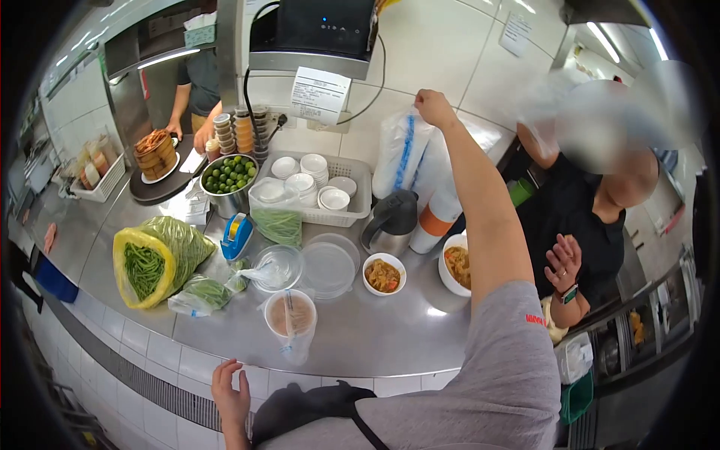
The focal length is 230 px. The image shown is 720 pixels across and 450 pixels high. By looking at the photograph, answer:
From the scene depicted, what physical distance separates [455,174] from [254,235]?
21.62 inches

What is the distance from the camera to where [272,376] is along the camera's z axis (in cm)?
104.8

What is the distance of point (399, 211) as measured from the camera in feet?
1.70

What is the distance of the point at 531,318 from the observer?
0.15 metres

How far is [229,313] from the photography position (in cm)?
44.7

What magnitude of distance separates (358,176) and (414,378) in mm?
600

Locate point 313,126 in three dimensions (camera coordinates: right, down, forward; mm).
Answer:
(-130, -275, 586)

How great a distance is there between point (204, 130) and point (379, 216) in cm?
73.8

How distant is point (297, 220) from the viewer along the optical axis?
1.753 feet

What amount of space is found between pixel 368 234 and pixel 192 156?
2.447 feet

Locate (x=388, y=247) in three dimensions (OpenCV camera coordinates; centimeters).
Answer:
(7.0, 5.4, 58.1)

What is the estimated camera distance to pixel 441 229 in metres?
0.60

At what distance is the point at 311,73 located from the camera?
270mm

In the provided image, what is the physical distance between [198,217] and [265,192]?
0.837 ft

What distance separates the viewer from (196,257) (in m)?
0.47

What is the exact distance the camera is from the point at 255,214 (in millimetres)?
498

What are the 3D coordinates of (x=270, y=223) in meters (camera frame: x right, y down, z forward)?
(-0.209, -0.006, 0.506)

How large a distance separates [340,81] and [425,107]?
18.9 centimetres
